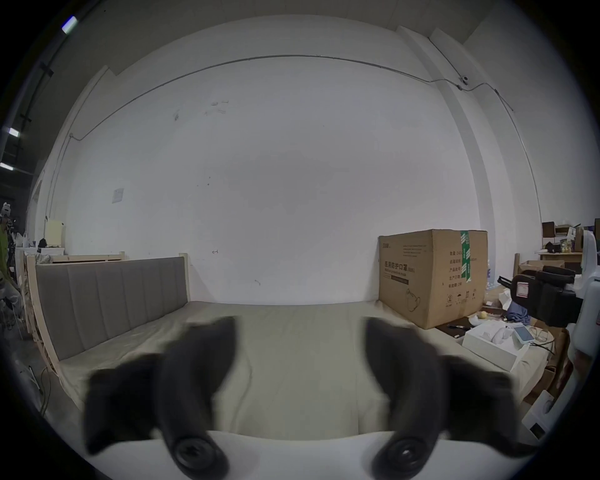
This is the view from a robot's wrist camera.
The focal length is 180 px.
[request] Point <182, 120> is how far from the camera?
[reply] I'd say 1.28 metres.
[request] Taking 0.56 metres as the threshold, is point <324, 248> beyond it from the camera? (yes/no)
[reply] Yes.
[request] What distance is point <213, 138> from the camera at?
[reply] 1.29 metres, roughly.
